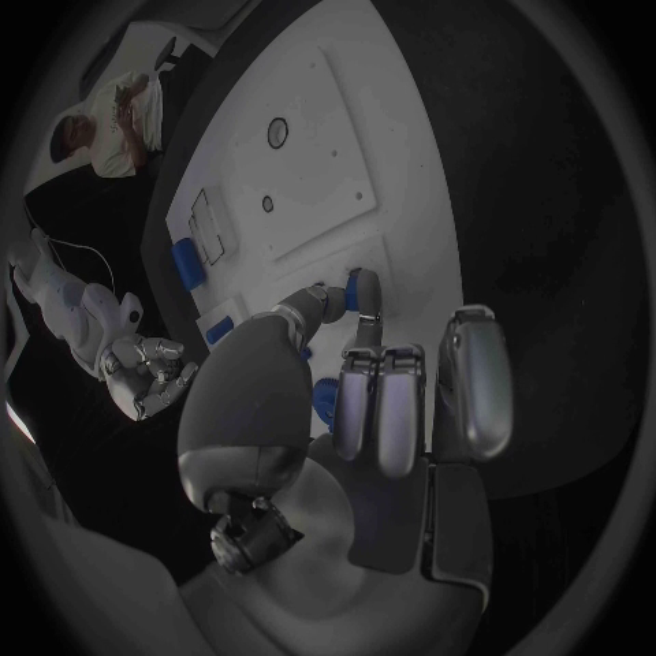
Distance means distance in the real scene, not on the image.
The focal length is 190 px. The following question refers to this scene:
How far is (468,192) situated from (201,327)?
389mm

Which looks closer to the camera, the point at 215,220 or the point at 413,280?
the point at 413,280

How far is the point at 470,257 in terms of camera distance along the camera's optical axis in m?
0.110

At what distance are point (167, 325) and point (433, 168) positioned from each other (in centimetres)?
69.8

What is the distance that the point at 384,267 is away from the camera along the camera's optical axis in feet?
0.431

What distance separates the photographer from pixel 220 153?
15.1 centimetres

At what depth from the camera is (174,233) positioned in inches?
9.53

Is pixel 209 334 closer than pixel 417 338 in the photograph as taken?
No

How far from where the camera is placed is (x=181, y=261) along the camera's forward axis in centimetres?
20.7

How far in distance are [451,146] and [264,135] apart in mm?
149

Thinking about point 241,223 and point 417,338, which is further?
point 241,223

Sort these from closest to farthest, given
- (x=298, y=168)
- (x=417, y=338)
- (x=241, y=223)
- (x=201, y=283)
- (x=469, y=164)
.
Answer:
1. (x=469, y=164)
2. (x=298, y=168)
3. (x=417, y=338)
4. (x=241, y=223)
5. (x=201, y=283)

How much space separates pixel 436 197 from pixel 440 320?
7.6 cm

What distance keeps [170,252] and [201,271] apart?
160 millimetres

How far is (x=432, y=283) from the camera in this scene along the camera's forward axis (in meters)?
0.128

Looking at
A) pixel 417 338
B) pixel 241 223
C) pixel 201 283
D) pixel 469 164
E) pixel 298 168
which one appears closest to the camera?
pixel 469 164

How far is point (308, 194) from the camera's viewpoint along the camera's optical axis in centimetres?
13.0

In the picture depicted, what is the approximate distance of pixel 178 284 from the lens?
0.313m

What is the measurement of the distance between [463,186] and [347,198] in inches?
3.34

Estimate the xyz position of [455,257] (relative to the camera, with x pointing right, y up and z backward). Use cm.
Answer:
(9.0, 4.1, -11.2)

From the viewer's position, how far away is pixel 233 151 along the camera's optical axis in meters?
0.136

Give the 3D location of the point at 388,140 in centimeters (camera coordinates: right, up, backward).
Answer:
(4.0, 10.5, -9.9)

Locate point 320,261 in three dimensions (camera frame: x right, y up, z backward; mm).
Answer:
(-9, 45, -151)
